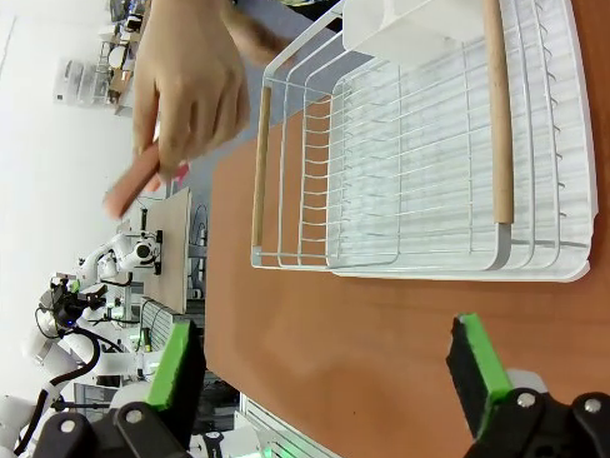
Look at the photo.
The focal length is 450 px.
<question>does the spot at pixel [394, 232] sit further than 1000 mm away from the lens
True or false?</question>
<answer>False</answer>
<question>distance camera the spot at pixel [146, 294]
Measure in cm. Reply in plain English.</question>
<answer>The spot at pixel [146, 294] appears at a camera distance of 283.2 cm.</answer>
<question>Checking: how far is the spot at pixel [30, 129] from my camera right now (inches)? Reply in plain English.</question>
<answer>The spot at pixel [30, 129] has a depth from the camera of 171.3 in.</answer>
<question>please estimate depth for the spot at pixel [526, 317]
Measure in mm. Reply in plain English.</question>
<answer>The estimated depth of the spot at pixel [526, 317] from the camera is 405 mm.</answer>
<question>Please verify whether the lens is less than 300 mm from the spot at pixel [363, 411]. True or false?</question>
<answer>False</answer>
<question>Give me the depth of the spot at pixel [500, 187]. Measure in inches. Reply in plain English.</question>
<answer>From the viewpoint of this photo, the spot at pixel [500, 187] is 11.1 in away.</answer>
